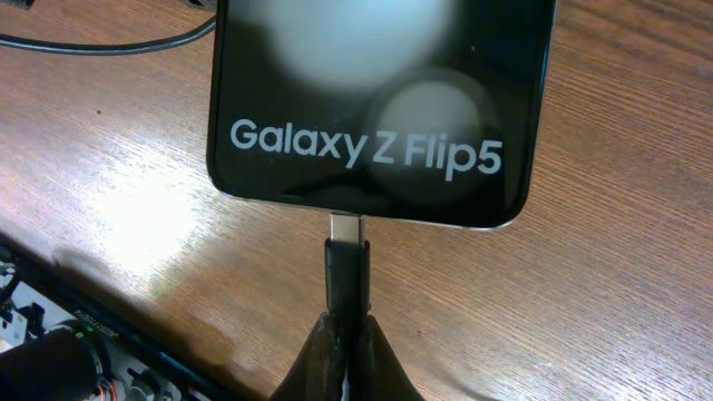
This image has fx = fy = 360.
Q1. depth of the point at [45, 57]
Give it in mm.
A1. around 307 mm

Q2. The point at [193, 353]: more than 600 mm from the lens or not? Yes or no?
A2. no

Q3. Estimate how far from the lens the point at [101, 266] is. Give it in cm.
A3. around 31.9 cm

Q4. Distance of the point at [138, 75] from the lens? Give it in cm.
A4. around 28.1 cm

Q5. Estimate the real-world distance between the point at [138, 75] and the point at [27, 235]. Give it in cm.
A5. around 20.4 cm

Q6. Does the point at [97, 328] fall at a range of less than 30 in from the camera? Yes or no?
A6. yes

